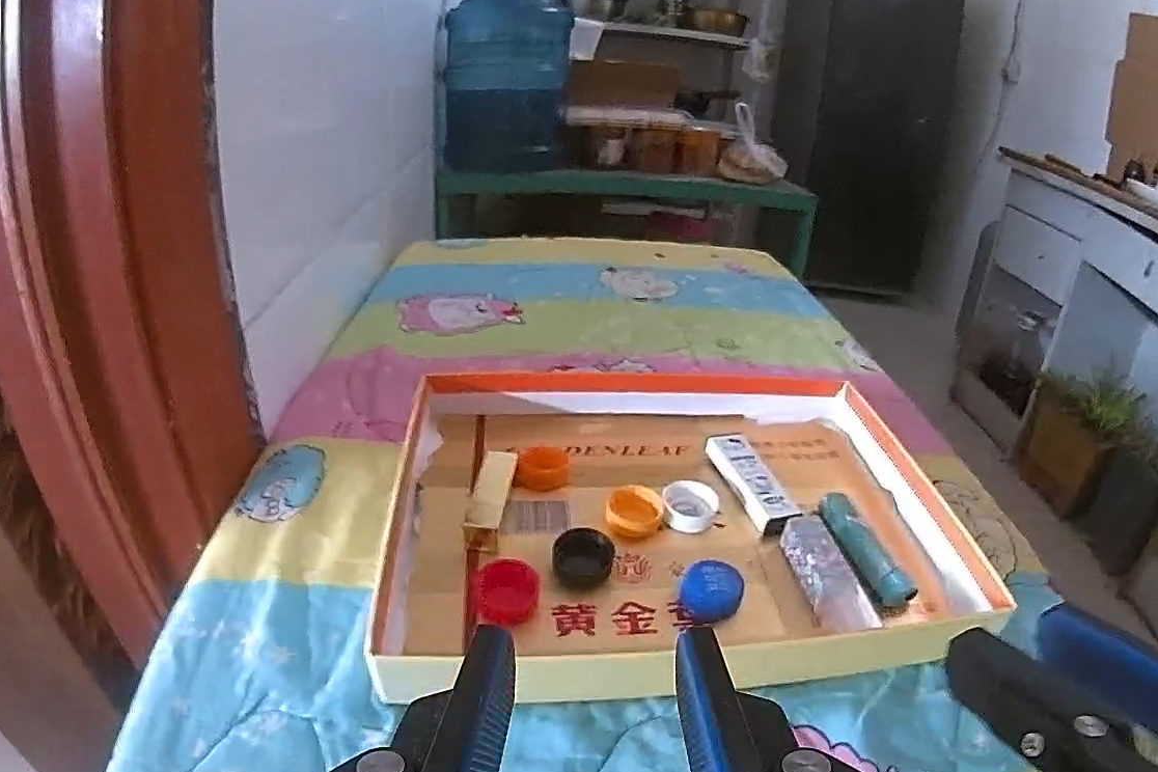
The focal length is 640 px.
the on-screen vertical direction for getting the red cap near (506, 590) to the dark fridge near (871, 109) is up
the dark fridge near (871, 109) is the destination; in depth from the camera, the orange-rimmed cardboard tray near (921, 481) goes farther
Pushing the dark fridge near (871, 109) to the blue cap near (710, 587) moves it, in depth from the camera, closer
